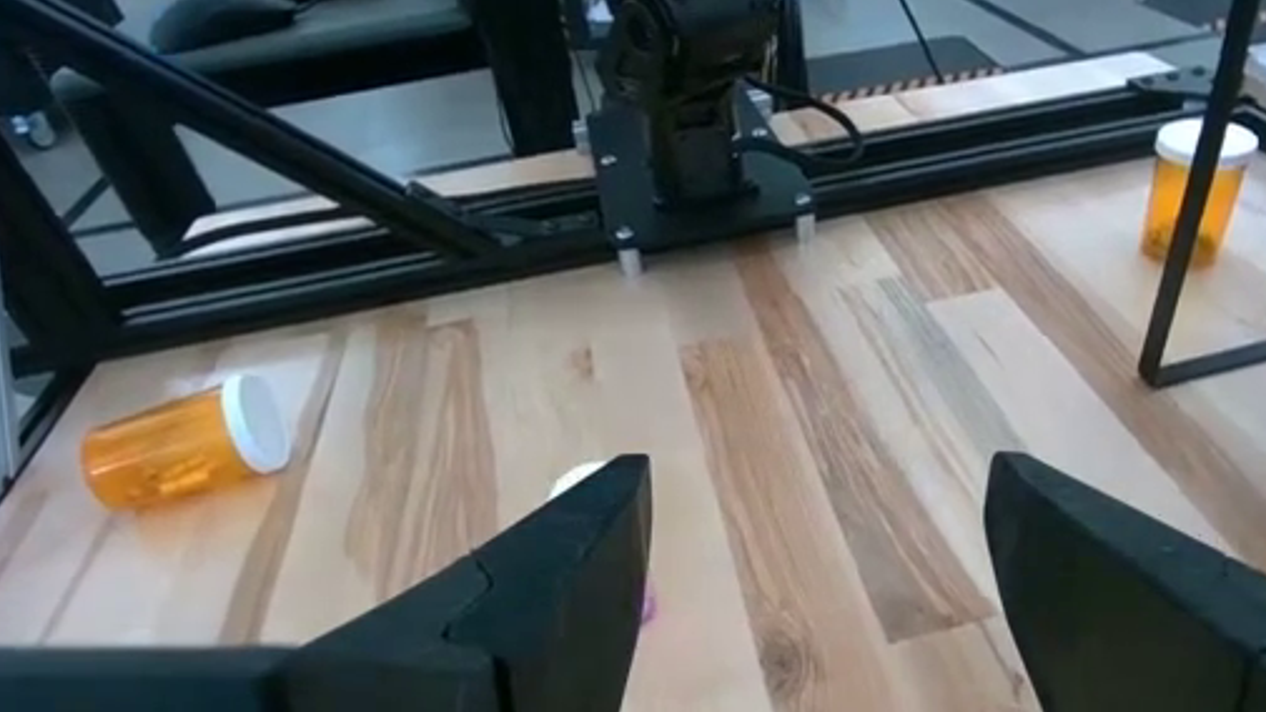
Which side edge, left or right, could the white cap near (261, 442) reach with the shorter sideways trip? left
If a curtain were drawn across the photo starting from the left edge, would the orange bottle near (204, 442) be hidden before the centre is? yes
